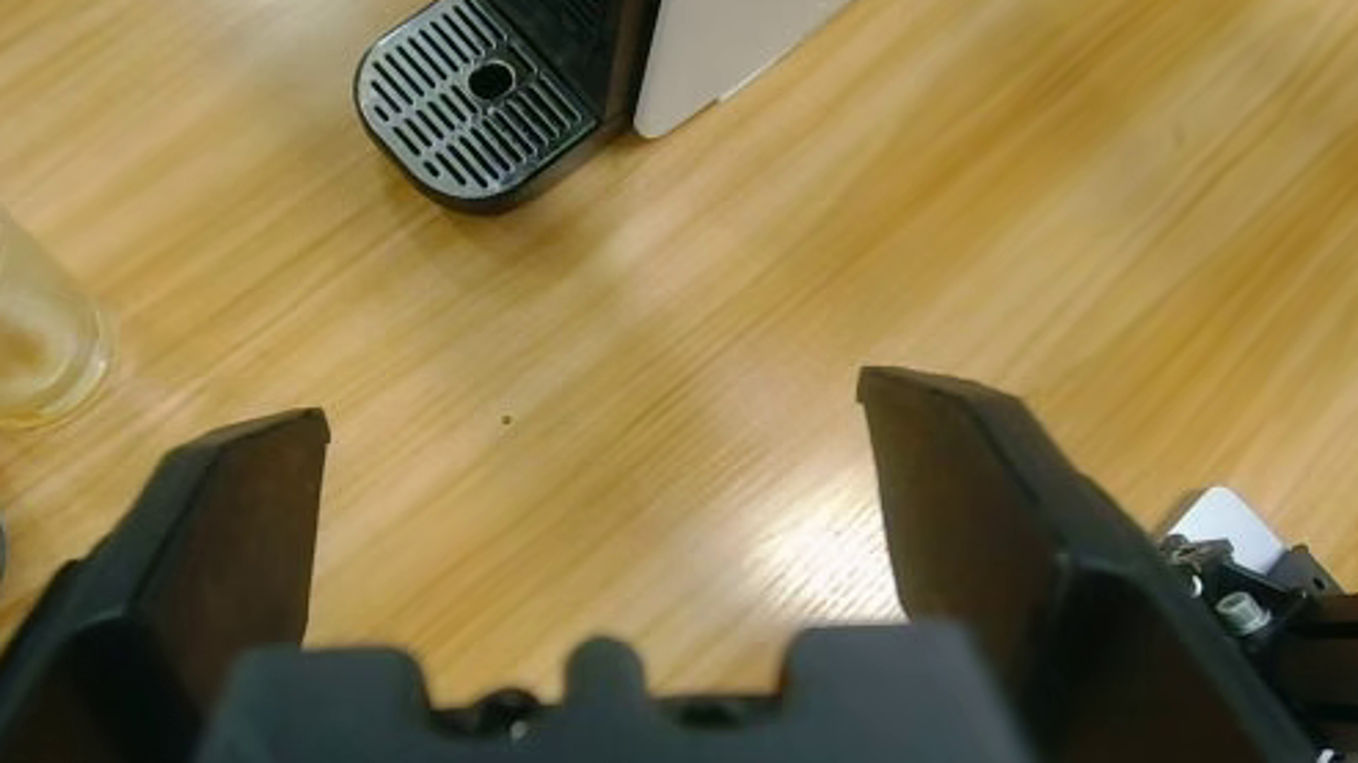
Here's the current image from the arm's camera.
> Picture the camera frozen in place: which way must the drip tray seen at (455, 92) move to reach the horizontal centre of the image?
right
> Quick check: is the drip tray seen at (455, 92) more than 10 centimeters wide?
no
